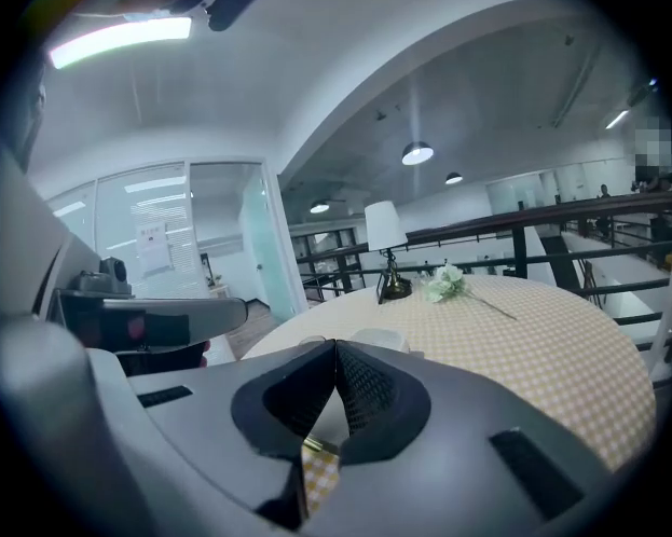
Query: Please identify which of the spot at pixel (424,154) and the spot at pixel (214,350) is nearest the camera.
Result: The spot at pixel (214,350).
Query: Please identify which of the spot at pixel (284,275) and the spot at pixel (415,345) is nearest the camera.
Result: The spot at pixel (415,345).
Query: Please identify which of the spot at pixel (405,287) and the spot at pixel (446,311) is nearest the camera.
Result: The spot at pixel (446,311).
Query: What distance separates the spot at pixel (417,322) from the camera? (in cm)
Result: ~40.5cm.
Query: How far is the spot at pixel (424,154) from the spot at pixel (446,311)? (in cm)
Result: ~266.9cm.
